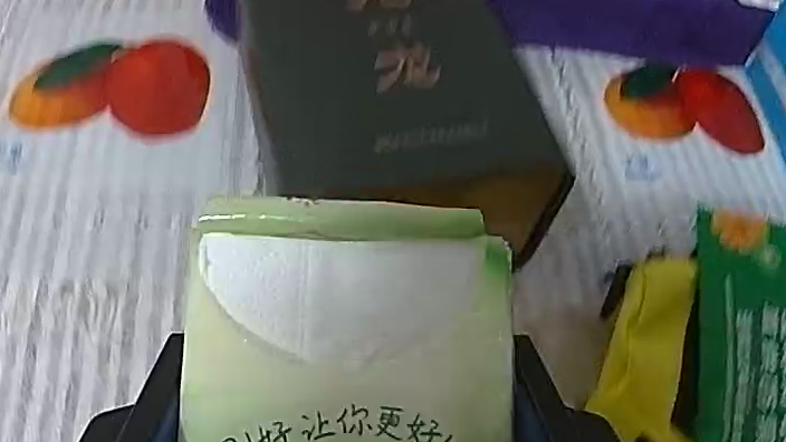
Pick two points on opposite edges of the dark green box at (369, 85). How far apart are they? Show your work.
Physical span ~ 8.1 cm
Edge pixels: (248, 87), (530, 84)
Apparent span = sqrt((530 - 248)**2 + (87 - 84)**2) = 282 px
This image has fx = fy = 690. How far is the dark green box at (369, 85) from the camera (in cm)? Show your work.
Distance from the camera = focal length * physical span / apparent span = 690 * 8.1 / 282 = 19.8 cm
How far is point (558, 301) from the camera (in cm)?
22.2
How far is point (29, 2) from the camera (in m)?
0.290
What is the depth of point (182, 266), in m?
0.219
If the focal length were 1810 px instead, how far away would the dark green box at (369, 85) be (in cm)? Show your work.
Distance from the camera = focal length * physical span / apparent span = 1810 * 8.1 / 282 = 52.0 cm
